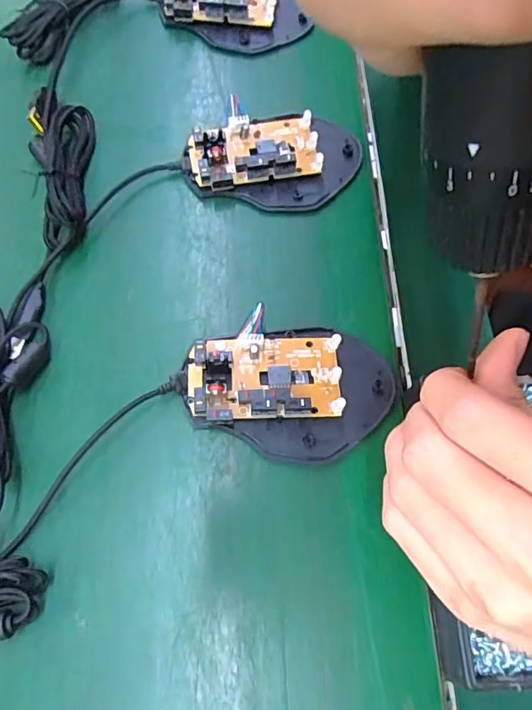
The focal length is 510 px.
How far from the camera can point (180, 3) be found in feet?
1.255

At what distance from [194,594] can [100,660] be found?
5.1 centimetres

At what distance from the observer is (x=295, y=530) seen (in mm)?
243

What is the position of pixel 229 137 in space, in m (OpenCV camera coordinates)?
(-0.024, -0.139, 0.337)

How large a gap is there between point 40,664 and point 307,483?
0.151 m

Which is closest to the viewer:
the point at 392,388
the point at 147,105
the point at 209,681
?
the point at 209,681

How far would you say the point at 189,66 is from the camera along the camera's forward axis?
0.376 m

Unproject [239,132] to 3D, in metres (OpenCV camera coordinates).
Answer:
(-0.018, -0.140, 0.335)

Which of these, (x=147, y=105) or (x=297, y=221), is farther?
(x=147, y=105)

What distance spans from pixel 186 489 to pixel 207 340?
0.267ft

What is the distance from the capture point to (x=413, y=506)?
0.573 ft

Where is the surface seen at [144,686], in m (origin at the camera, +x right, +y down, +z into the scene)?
(-0.055, 0.149, 0.213)

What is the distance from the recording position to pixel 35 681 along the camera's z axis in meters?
0.214

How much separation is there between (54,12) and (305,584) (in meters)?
0.409

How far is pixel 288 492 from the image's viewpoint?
0.251 meters

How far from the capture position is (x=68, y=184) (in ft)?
1.010

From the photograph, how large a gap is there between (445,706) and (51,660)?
0.182 m

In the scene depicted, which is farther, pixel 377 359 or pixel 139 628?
pixel 377 359

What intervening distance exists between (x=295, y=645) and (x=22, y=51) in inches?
16.32

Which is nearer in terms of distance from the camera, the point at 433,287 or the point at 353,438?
the point at 353,438

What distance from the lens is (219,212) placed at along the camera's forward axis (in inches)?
12.68

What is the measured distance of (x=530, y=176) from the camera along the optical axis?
0.115 m

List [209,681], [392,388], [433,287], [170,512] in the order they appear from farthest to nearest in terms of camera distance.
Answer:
[433,287], [392,388], [170,512], [209,681]
